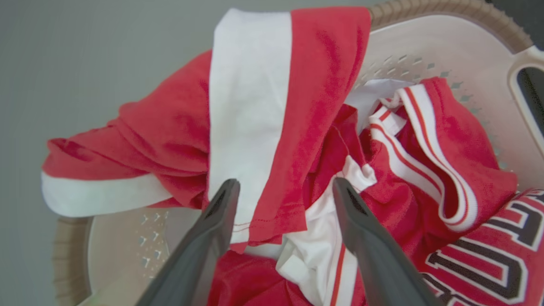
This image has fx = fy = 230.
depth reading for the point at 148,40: 27.8cm.
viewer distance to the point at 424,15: 15.1cm.
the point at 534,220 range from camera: 11.6cm.
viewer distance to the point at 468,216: 13.4cm.
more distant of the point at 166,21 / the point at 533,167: The point at 166,21.
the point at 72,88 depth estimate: 26.3cm.
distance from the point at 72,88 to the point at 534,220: 41.7cm.
